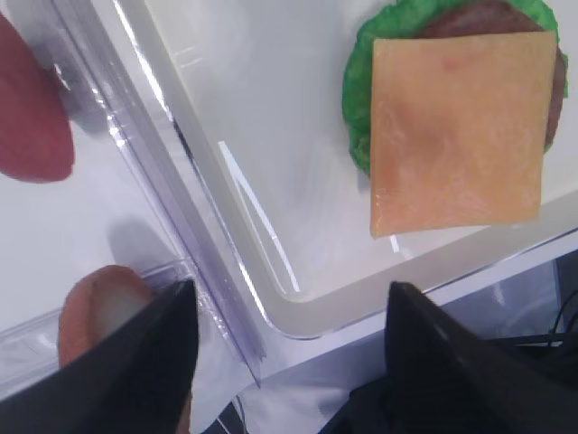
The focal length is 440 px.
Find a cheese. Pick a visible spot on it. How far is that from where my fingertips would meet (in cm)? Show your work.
Where the fingertips would meet: at (293, 299), depth ≈ 12.1 cm
Cheese: at (461, 104), depth ≈ 19.8 cm
Forward = object depth − fingertip depth = 19.8 − 12.1 = 7.7 cm
Right of the fingertips ≈ 7.5 cm
Down from the fingertips ≈ -6.9 cm
Straight-line distance = √(forward² + right² + down²) = √(7.7² + 7.5² + (-6.9)²) = 12.8 cm
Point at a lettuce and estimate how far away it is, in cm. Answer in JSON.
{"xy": [400, 20], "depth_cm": 20.8}
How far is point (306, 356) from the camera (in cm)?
29.8
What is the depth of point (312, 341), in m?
0.29
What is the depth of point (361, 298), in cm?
27.6
